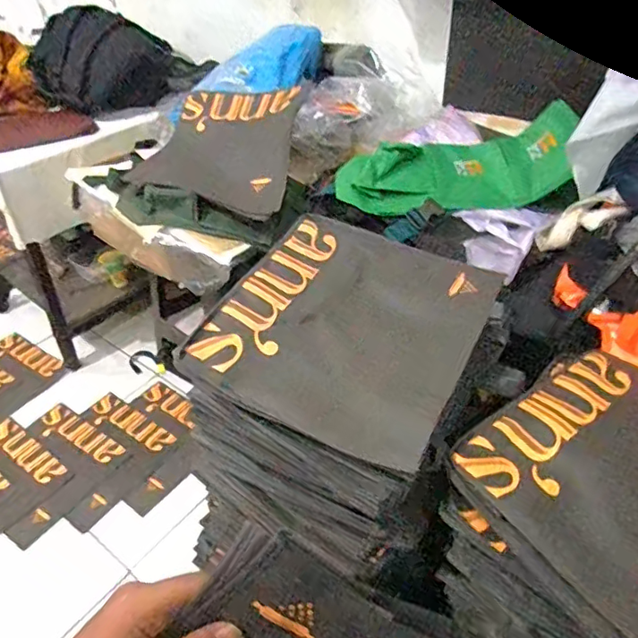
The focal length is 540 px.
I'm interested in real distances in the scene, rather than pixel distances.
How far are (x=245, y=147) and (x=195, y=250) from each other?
220 mm

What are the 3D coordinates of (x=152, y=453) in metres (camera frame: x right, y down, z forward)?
(-0.426, 0.344, 1.383)

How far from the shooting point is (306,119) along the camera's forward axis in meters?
1.01

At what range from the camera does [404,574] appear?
1.968 feet

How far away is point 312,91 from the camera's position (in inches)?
40.48

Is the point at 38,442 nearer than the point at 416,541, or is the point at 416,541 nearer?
the point at 416,541

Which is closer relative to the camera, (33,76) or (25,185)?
(25,185)

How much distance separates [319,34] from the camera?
1.29 m

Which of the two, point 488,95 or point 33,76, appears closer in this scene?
point 488,95

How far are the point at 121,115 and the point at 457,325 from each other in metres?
1.28

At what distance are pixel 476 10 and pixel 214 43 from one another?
0.85 meters

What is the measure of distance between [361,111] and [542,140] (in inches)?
13.68

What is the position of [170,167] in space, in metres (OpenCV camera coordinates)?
(-0.300, -0.306, 1.091)

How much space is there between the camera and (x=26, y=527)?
124.4cm

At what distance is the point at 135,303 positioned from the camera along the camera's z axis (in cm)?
169.5

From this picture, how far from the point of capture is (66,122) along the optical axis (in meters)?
1.48

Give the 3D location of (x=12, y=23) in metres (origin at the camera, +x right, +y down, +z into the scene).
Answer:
(-1.276, -1.231, 2.250)

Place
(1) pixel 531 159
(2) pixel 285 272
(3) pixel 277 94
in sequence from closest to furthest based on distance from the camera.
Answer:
(2) pixel 285 272, (1) pixel 531 159, (3) pixel 277 94

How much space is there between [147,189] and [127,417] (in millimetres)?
740

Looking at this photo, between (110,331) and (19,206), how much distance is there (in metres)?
0.51

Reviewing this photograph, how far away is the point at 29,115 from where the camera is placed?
1.45m

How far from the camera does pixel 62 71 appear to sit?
1455 mm

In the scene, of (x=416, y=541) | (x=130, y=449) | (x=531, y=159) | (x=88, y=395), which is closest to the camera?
(x=416, y=541)
